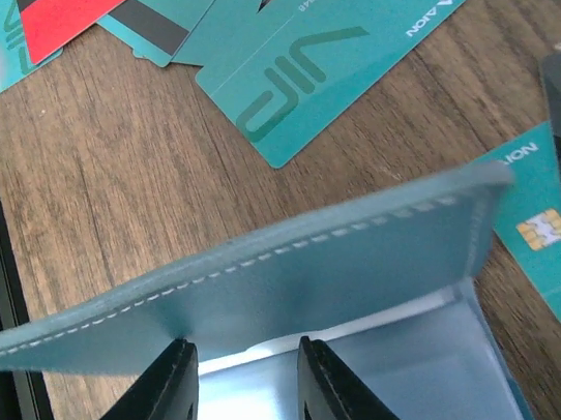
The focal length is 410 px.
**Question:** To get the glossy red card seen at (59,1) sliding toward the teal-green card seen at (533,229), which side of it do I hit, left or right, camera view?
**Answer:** Left

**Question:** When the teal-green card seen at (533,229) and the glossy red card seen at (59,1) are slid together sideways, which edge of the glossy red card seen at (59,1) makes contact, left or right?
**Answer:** Right

